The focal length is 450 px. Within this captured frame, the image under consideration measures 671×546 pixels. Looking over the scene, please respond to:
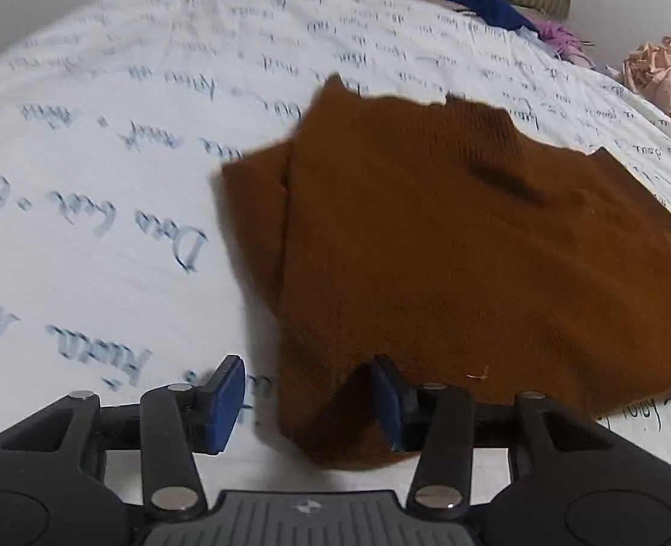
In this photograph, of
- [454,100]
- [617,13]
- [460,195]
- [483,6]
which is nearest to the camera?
[460,195]

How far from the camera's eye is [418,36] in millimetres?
509

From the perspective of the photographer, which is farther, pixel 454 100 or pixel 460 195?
pixel 454 100

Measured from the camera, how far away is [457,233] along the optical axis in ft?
0.756

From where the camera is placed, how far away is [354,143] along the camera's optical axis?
0.886ft

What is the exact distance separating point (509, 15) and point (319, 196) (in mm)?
1147

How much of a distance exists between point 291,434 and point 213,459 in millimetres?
29

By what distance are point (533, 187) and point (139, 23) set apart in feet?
1.323

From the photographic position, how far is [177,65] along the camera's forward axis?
0.938 ft

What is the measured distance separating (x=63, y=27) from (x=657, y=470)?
54.0 centimetres

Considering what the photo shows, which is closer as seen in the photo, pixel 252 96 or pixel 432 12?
pixel 252 96

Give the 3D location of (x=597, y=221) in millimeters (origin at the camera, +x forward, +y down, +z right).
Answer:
(295, -36, 198)

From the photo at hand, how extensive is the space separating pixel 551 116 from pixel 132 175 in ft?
1.541

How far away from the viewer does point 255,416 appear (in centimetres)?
15.6

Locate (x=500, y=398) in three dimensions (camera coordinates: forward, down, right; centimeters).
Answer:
(16.9, 5.1, 6.7)

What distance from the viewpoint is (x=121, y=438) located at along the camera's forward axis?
0.292 feet

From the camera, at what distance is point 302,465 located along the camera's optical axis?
0.147 m

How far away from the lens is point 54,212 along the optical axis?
0.178m

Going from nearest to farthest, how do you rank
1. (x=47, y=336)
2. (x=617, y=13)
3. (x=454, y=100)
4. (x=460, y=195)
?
(x=47, y=336)
(x=460, y=195)
(x=454, y=100)
(x=617, y=13)

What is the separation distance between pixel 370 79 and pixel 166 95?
18.7 cm

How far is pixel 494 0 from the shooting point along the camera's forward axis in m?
1.052

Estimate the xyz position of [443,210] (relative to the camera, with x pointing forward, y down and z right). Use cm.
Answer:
(24.4, -3.4, 6.1)

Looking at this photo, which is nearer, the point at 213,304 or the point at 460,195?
the point at 213,304
